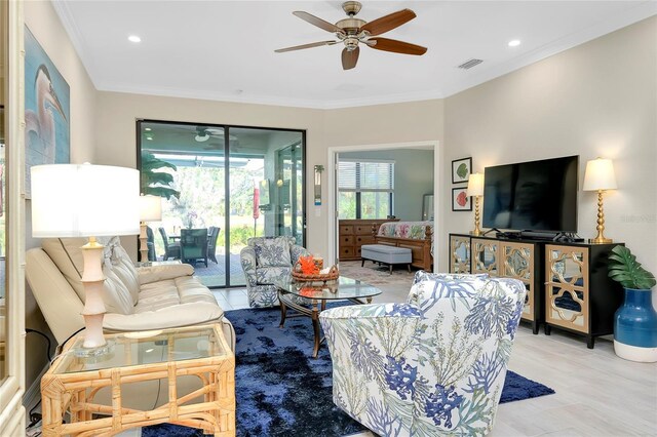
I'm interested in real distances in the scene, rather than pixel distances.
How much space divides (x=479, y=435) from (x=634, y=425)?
962 millimetres

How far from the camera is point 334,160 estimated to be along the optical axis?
6.54m

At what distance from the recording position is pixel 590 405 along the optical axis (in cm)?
242

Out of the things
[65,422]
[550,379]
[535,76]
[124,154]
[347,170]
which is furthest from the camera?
[347,170]

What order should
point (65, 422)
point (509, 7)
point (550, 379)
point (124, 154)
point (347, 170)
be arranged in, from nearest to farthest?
point (65, 422)
point (550, 379)
point (509, 7)
point (124, 154)
point (347, 170)

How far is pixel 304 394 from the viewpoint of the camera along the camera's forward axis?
252 centimetres

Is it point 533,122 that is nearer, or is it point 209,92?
point 533,122

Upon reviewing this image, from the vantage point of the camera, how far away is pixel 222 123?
5.99 meters

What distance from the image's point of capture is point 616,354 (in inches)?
130

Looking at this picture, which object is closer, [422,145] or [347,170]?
[422,145]

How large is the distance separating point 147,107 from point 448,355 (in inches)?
208

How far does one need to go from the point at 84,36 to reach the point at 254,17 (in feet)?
5.58

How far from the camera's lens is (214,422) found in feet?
5.46

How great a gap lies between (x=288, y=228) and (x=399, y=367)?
482 cm

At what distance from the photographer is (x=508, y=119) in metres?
4.78

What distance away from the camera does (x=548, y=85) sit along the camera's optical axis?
425 centimetres

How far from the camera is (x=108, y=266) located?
2.67 m

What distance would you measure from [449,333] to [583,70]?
3.43 meters

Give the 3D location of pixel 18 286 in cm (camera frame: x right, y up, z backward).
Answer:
(-78, -17, -104)

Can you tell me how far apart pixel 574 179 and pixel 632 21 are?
4.44 feet

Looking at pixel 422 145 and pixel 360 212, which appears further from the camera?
pixel 360 212

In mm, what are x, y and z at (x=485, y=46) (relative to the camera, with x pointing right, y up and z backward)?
(1599, 1756, -4223)

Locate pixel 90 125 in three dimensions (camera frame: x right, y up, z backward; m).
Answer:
(-2.79, 1.09, -4.86)
